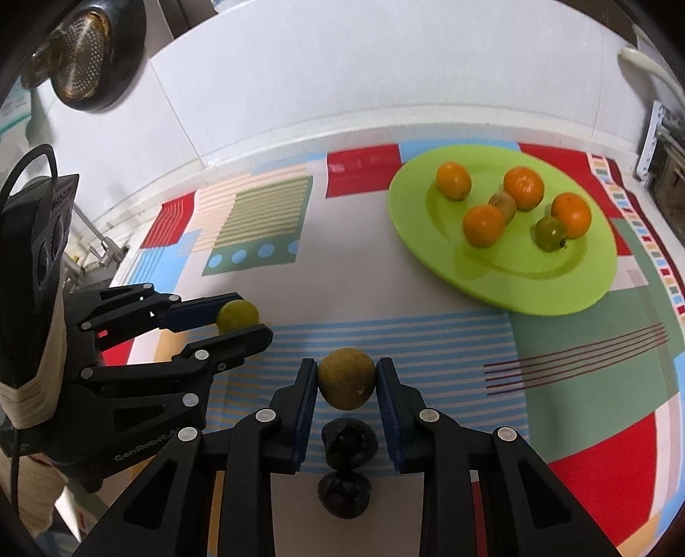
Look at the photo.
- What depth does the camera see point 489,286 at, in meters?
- It's about 0.147 m away.
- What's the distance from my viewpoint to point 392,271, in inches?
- Around 7.4 in.
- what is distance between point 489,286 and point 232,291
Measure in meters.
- roughly 0.198 m
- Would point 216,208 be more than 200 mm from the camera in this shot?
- yes
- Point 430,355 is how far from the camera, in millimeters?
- Roughly 147 mm from the viewpoint.
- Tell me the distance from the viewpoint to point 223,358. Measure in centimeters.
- Approximately 11.4 cm.
